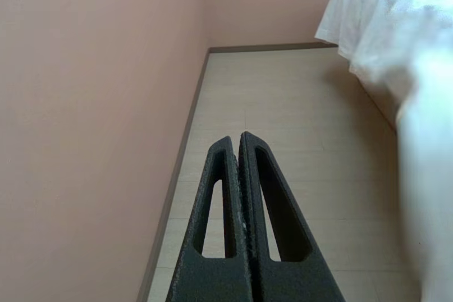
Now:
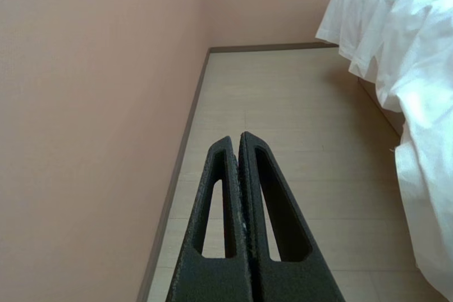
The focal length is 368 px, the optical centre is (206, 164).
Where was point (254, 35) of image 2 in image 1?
[254, 35]
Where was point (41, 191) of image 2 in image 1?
[41, 191]
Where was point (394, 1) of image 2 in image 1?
[394, 1]
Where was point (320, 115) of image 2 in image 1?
[320, 116]
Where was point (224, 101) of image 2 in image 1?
[224, 102]
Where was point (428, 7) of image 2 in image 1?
[427, 7]
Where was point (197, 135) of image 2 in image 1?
[197, 135]
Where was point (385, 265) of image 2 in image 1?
[385, 265]
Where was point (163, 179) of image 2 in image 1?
[163, 179]
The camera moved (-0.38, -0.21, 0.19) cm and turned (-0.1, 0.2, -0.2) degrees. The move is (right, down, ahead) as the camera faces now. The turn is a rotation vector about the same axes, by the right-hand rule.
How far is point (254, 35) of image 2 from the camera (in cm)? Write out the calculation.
Same point in image 1: (254, 35)
Lens distortion: small
Corrected for the turn = (254, 35) rotated by (0.1, -0.2, 0.2) degrees = (253, 35)
Shift in x = 253 - 254 = -1 px, too small to triangulate
Depth ≈ 263.9 cm
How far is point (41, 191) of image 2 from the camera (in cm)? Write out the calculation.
Same point in image 1: (41, 191)
Lens distortion: small
Corrected for the turn = (41, 191) rotated by (0.1, -0.2, 0.2) degrees = (39, 190)
Shift in x = 39 - 41 = -2 px, too small to triangulate
Depth ≈ 48.3 cm
